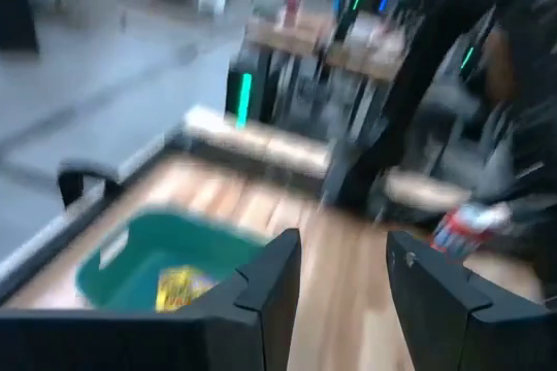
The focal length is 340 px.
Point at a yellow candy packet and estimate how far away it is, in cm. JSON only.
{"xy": [185, 283], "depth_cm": 40.0}
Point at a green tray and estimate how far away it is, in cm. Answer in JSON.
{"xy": [166, 238], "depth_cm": 44.9}
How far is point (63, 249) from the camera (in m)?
0.437
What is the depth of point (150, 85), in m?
2.770
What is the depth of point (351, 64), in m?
1.551
